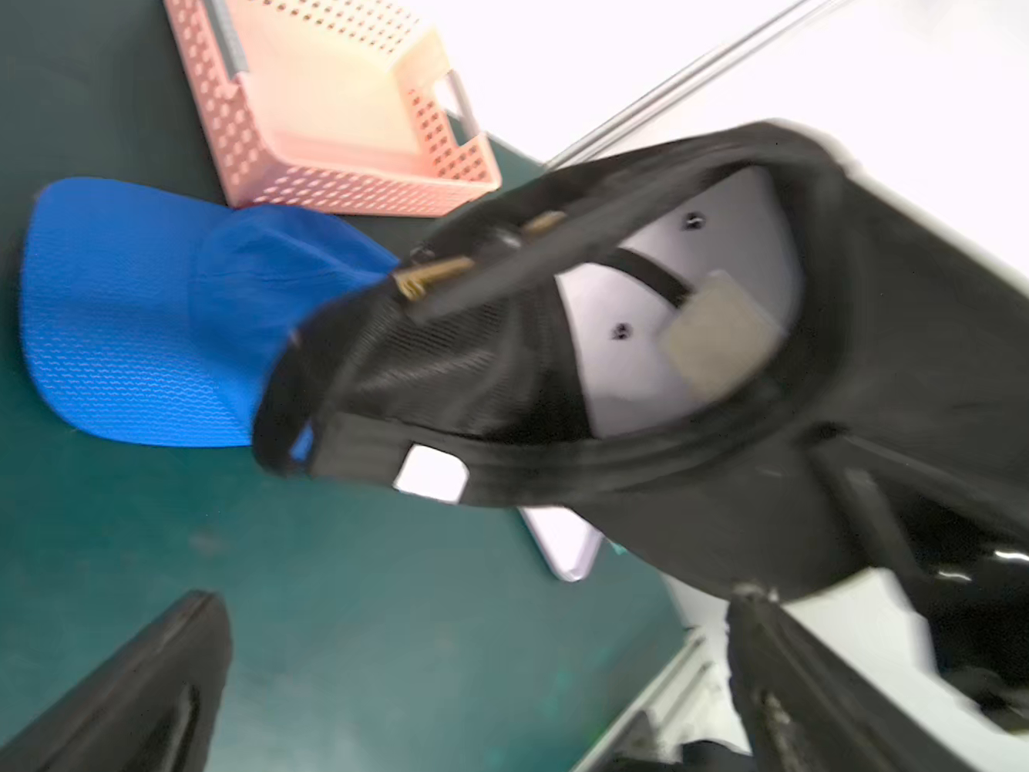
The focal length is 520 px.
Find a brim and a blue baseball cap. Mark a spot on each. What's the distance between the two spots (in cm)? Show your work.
Brim: pixel (116, 366), depth: about 28.4 cm
Blue baseball cap: pixel (173, 289), depth: about 31.3 cm
Difference in the image plane: about 4.4 cm
Depth difference = 31.3 - 28.4 = 2.9 cm
Straight-line distance = sqrt(difference in the image plane^2 + depth difference^2) = sqrt(4.4^2 + 2.9^2) = 5.3 cm
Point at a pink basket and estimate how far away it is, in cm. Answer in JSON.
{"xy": [317, 67], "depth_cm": 52.4}
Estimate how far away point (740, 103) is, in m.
0.764
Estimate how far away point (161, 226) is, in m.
0.328
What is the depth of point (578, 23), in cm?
66.3
